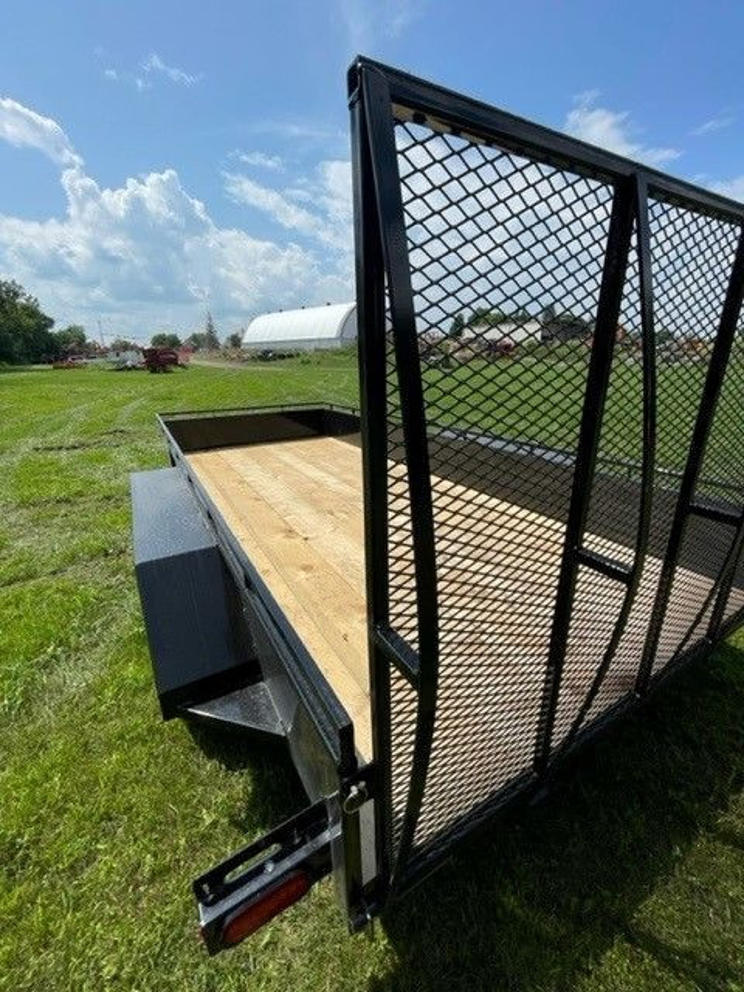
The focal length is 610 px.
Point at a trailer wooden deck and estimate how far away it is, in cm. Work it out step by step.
Position in the image: (332, 594)
Edge pixels: (188, 459), (662, 654)
Apparent size = sqrt((662 - 188)^2 + (654 - 459)^2) = 513 px
Real size: about 184.1 cm
Distance = focal length * real size / apparent size = 610 * 184.1 / 513 = 218.9 cm
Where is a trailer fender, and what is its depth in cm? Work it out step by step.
Position in the image: (185, 595)
Edge pixels: (157, 471), (206, 698)
Apparent size = sqrt((206 - 157)^2 + (698 - 471)^2) = 232 px
Real size: about 82.2 cm
Distance = focal length * real size / apparent size = 610 * 82.2 / 232 = 216.1 cm
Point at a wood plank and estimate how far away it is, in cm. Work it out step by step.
Position in the image: (301, 561)
Edge pixels: (245, 450), (369, 757)
Apparent size = sqrt((369 - 245)^2 + (757 - 450)^2) = 331 px
Real size: about 143.5 cm
Distance = focal length * real size / apparent size = 610 * 143.5 / 331 = 264.5 cm
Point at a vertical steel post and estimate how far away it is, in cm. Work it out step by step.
Position in the image: (374, 458)
Edge pixels: (355, 67), (386, 892)
Apparent size = sqrt((386 - 355)^2 + (892 - 67)^2) = 826 px
Real size: about 142.9 cm
Distance = focal length * real size / apparent size = 610 * 142.9 / 826 = 105.5 cm
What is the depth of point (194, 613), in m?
2.175
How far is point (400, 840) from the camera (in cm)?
147.6
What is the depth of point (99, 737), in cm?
256.0
